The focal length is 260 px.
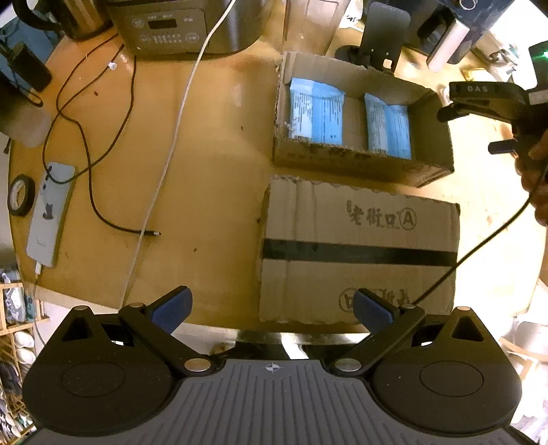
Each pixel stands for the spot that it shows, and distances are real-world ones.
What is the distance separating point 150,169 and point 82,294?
0.667ft

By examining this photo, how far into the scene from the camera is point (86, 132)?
0.981 ft

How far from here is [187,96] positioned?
0.317 meters

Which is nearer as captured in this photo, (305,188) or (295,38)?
(305,188)

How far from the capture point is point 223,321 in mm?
292

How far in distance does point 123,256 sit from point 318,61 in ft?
1.158

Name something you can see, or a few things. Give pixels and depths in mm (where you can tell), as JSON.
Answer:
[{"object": "flattened cardboard sheet", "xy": [359, 253], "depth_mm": 226}, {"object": "phone", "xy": [49, 212]}, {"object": "open cardboard box", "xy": [363, 161], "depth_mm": 272}, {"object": "tape roll", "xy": [20, 194]}]

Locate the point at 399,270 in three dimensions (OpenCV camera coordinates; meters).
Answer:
(0.126, 0.040, 0.228)

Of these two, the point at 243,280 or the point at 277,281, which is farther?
the point at 243,280

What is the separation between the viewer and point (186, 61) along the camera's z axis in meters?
0.322

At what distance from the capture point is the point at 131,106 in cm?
30.8

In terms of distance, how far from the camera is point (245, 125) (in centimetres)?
31.8

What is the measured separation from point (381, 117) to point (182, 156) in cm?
27.4

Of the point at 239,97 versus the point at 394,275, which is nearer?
the point at 394,275

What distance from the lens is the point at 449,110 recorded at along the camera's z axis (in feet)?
0.662

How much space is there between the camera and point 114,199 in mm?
295

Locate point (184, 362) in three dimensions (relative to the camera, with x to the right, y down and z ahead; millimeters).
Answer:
(-24, 36, 60)

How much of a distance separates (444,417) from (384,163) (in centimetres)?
27.9
